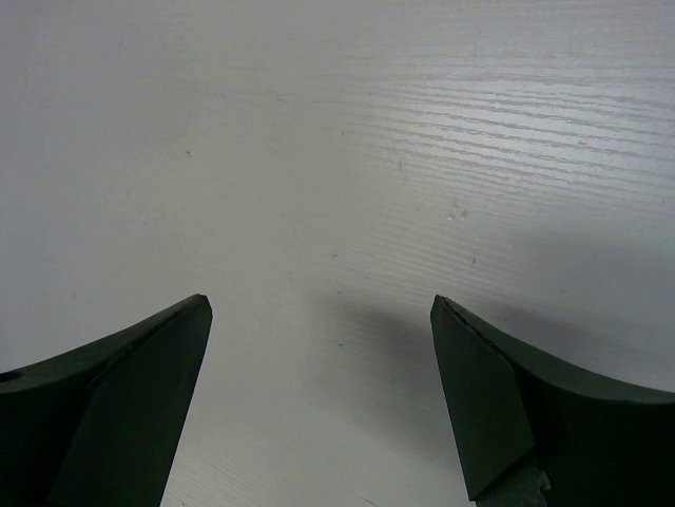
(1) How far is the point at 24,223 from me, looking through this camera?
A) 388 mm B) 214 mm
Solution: A) 388 mm
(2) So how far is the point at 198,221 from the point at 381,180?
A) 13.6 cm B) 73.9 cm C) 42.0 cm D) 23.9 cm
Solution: A) 13.6 cm
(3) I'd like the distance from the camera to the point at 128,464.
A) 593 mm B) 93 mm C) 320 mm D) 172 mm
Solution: B) 93 mm
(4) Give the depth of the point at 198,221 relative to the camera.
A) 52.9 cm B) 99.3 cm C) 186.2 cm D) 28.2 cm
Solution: D) 28.2 cm
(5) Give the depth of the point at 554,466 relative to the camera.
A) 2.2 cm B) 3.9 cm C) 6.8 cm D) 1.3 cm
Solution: C) 6.8 cm
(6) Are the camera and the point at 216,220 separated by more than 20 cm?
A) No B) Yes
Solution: B) Yes
